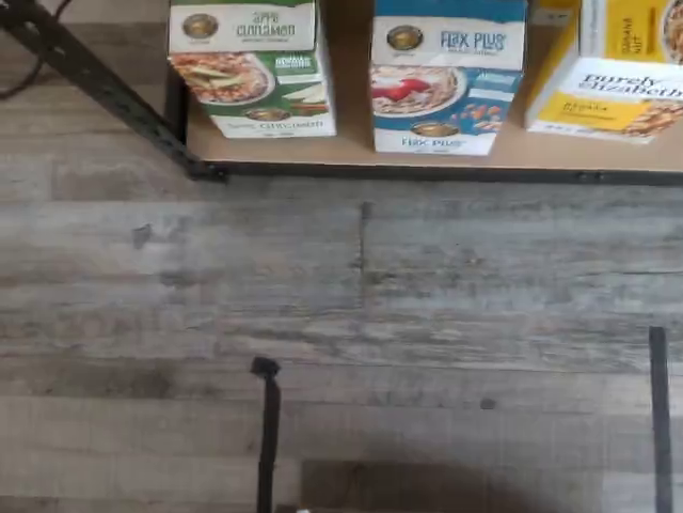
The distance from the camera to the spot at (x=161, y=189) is 822 millimeters.
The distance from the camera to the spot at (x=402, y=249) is 790 millimeters.
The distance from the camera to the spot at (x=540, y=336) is 768 millimeters.
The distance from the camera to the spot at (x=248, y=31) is 536 millimeters.
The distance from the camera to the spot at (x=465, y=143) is 674 millimeters.
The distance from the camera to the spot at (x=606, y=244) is 772 millimeters.
